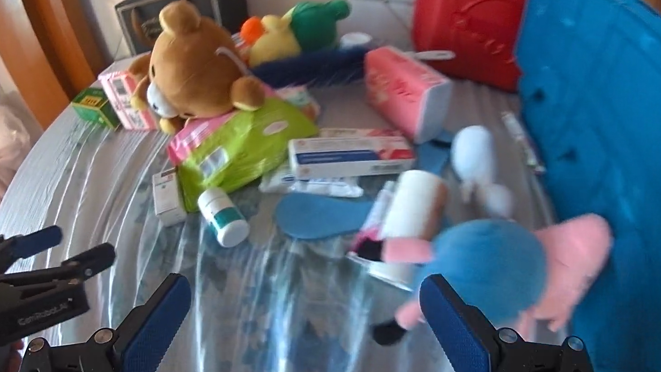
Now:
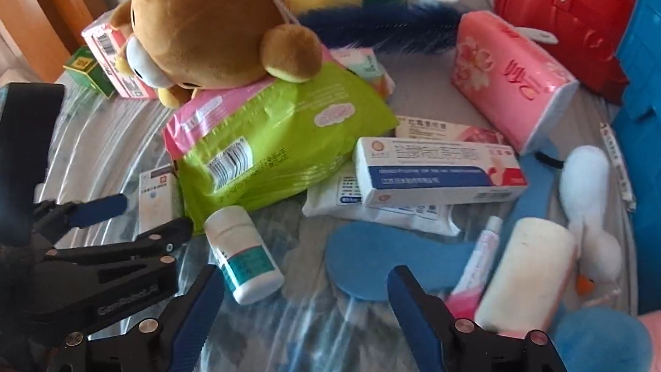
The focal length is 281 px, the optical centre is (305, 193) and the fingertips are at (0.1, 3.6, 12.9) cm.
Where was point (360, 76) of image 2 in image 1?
[293, 105]
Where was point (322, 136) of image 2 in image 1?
[268, 141]
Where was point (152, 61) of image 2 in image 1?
[166, 99]
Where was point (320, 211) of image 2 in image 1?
[271, 189]
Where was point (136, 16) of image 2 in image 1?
[156, 70]
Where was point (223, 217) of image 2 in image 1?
[209, 193]
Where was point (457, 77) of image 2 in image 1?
[368, 98]
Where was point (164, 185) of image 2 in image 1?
[171, 180]
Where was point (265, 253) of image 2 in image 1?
[237, 212]
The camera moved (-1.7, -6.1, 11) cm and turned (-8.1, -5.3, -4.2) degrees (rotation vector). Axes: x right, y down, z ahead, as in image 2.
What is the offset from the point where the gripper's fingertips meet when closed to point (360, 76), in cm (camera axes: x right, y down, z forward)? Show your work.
Same point in image 1: (293, 105)
Lens distortion: too large to triangulate
Depth by eye ~ 20.6 cm
Right of the camera ~ 4.4 cm
Down from the camera ~ -9.2 cm
From the fingertips = (right, down, depth) - fingertips = (4.4, -9.2, 20.6) - (0.1, 3.6, 12.9) = (4.3, -12.8, 7.7) cm
Between the fingers? no
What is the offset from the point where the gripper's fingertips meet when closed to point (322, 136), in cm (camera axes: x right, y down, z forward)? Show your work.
Same point in image 1: (268, 141)
Lens distortion: small
Corrected for the turn = (268, 141) rotated by (8.1, 5.3, 4.2) degrees = (299, 97)
Parallax in y = 97 - 136 = -39 px
Pixels from centre = 97 - 193 = -96 px
Depth = (focal length * move down - pixels from centre * move ahead) / parallax = (281 * (-6.1) - (-96) * 11) / (-39) = (-1714.1 - (-1056)) / (-39) = -658.1 / (-39) = 16.9 cm
Right of the camera = (x - centre x) * depth / focal length = (322 - 305) * 16.9 / 281 = 1.0 cm
Down from the camera = (y - centre y) * depth / focal length = (136 - 193) * 16.9 / 281 = -3.4 cm
From the fingertips = (right, down, depth) - fingertips = (1.0, -3.4, 16.9) - (0.1, 3.6, 12.9) = (0.9, -7.0, 4.0) cm
Between the fingers? no
